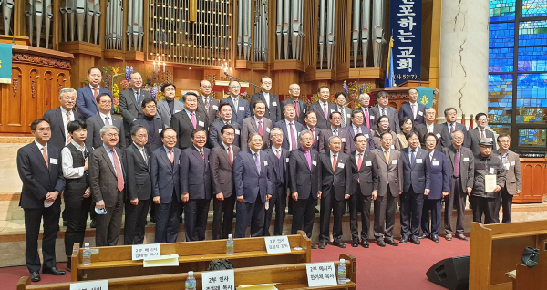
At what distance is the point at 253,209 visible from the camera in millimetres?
4898

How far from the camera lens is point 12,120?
584 cm

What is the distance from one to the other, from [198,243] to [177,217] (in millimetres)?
1484

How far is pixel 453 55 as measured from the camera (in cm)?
773

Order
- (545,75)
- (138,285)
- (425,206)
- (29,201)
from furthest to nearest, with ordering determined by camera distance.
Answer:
(545,75) > (425,206) > (29,201) > (138,285)

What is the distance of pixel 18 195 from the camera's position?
488 cm

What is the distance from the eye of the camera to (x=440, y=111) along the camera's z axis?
7914 mm

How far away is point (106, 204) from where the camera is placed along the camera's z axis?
4.17 metres

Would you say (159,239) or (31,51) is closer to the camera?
(159,239)

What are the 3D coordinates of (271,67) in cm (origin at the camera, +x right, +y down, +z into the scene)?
(-5, -162, 995)

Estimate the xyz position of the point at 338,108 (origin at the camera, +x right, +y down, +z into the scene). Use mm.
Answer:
(843, -477, 6199)

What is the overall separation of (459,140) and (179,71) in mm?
5976

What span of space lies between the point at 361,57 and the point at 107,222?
22.3 ft

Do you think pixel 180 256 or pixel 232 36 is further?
pixel 232 36

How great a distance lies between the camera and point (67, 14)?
8438 mm

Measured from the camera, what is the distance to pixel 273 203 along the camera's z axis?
199 inches

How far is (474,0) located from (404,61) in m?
1.72

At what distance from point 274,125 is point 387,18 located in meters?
5.21

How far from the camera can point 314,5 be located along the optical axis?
981 cm

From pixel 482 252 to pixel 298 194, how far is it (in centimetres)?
207

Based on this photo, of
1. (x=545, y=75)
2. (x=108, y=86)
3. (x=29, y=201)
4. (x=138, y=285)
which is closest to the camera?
(x=138, y=285)

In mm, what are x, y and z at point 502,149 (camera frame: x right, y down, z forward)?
(2847, 51, 5953)

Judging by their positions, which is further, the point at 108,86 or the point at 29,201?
the point at 108,86
